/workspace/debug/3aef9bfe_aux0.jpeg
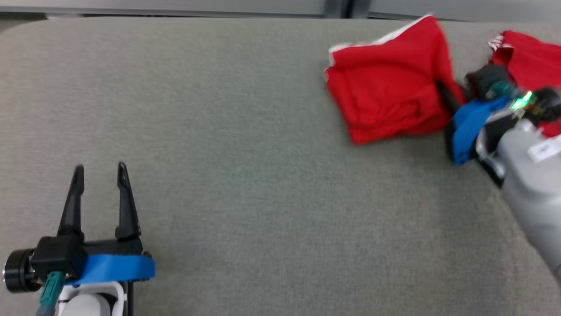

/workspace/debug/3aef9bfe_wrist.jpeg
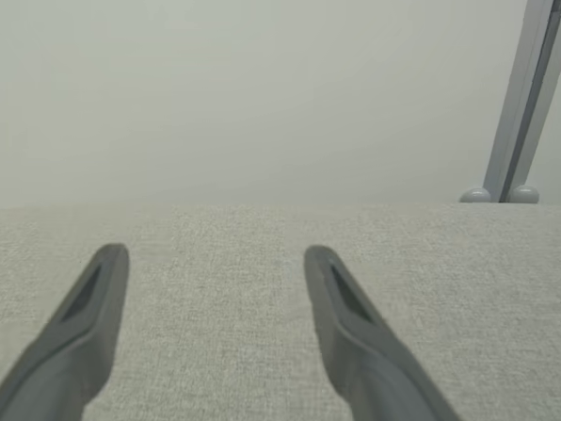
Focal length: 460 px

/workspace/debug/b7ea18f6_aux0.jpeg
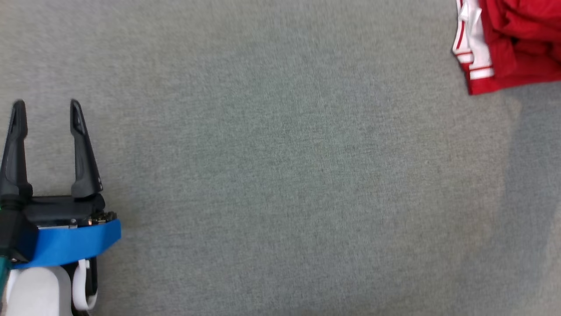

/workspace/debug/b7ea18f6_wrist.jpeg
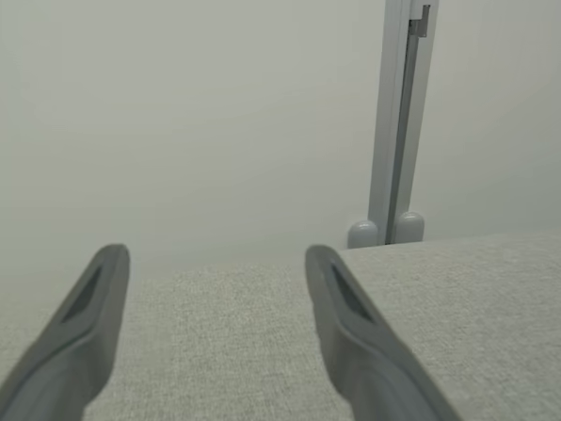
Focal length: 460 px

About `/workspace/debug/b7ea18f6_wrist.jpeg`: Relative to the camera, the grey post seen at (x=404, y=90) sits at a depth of 0.570 m.
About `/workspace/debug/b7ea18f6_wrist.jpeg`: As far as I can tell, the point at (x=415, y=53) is 0.555 m from the camera.
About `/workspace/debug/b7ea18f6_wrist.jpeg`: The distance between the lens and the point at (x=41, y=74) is 0.473 m.
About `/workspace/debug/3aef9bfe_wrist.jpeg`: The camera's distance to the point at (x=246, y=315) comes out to 0.250 m.
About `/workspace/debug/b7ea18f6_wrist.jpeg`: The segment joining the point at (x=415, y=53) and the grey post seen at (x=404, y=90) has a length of 0.042 m.
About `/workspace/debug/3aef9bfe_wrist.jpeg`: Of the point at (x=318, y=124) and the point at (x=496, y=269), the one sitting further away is the point at (x=318, y=124).
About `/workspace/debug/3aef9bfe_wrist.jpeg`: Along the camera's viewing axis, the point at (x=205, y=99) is 0.626 m out.
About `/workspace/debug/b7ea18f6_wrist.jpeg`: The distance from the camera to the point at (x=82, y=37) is 0.467 m.
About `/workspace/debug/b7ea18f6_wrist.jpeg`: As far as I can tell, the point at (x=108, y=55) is 0.479 m from the camera.
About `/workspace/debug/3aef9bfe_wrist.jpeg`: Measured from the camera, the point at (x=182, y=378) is 0.211 m away.
